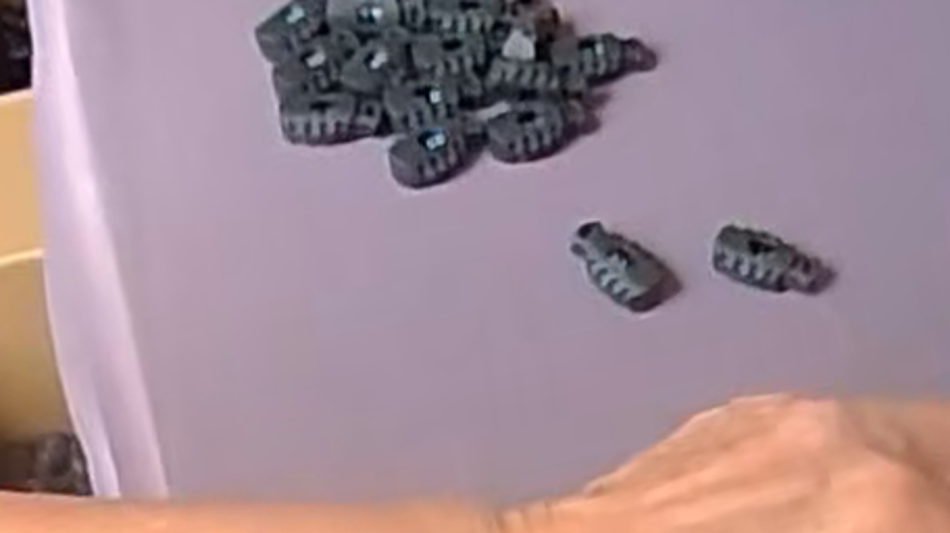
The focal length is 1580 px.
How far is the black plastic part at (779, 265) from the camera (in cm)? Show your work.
Edge pixels: (714, 238), (827, 288)
Physical size: about 3.3 cm
Size in pixels = sqrt((827 - 714)^2 + (288 - 238)^2) = 124 px
Depth = focal length * physical size / size in pixels = 1580 * 3.3 / 124 = 42.0 cm
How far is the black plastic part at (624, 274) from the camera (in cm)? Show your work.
Edge pixels: (577, 229), (666, 303)
Physical size: about 3.1 cm
Size in pixels = sqrt((666 - 577)^2 + (303 - 229)^2) = 116 px
Depth = focal length * physical size / size in pixels = 1580 * 3.1 / 116 = 42.2 cm
